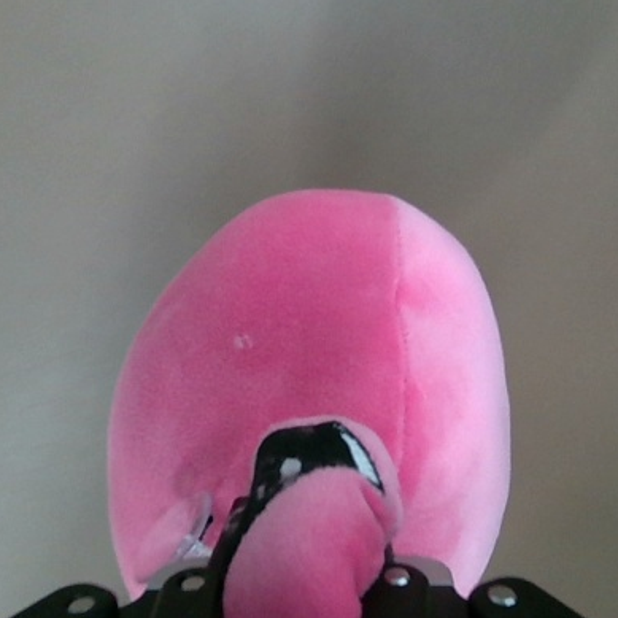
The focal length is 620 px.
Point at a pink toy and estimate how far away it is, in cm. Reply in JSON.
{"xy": [334, 305], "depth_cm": 18.9}
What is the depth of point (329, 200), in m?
0.24
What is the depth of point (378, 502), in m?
0.13
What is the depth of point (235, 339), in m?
0.18
